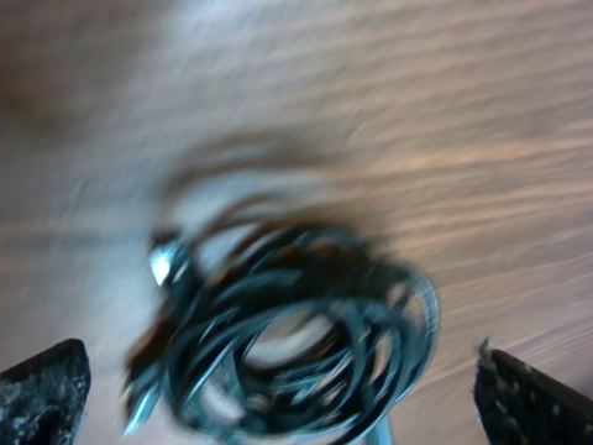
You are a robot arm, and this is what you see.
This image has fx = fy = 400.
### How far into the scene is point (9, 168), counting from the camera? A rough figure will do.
11 cm

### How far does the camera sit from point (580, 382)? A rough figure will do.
37 cm

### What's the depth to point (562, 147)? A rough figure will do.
19 cm

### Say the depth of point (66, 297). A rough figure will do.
14 cm

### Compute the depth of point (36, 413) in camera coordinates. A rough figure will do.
8 cm

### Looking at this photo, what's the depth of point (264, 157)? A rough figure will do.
14 cm

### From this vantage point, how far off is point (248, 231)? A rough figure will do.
15 cm

